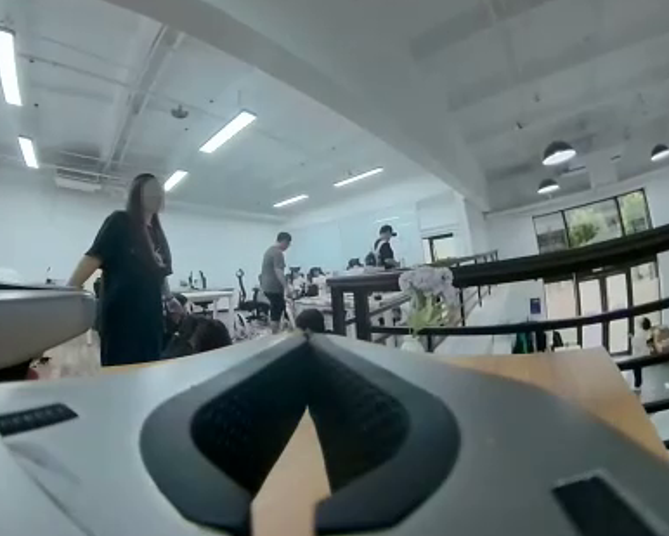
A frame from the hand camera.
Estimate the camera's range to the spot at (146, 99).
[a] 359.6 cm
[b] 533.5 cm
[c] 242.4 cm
c
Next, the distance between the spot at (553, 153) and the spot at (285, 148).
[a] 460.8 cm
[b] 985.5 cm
a
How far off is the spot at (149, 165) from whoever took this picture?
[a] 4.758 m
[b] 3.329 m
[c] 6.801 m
a
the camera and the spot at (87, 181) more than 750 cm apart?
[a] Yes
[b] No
b
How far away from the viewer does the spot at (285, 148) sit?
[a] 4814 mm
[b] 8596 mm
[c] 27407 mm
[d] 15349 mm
a
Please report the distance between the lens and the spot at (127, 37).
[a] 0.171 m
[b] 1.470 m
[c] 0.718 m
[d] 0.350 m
b
